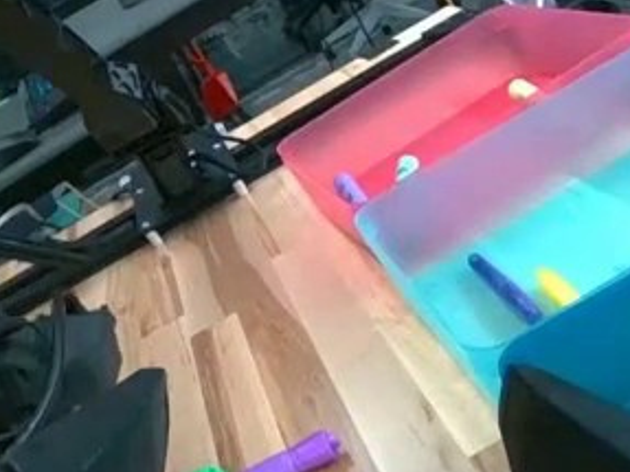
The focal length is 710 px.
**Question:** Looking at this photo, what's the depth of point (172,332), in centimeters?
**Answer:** 59.4 centimeters or so.

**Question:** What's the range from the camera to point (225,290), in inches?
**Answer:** 24.0 inches.

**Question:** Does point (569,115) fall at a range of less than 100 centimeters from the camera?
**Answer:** Yes.

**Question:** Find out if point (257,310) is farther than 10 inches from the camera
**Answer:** Yes.

